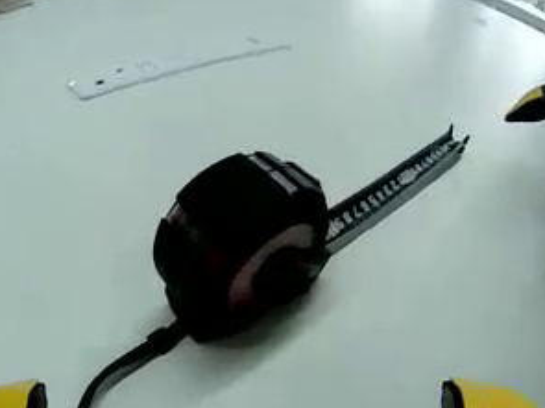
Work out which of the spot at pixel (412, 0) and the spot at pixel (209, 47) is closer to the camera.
The spot at pixel (209, 47)
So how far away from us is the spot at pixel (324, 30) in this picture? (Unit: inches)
24.2 inches
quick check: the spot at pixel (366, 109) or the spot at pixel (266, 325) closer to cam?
The spot at pixel (266, 325)
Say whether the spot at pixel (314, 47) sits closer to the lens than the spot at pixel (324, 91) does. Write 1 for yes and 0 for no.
0
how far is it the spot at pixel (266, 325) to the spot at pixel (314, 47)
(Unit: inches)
17.6 inches
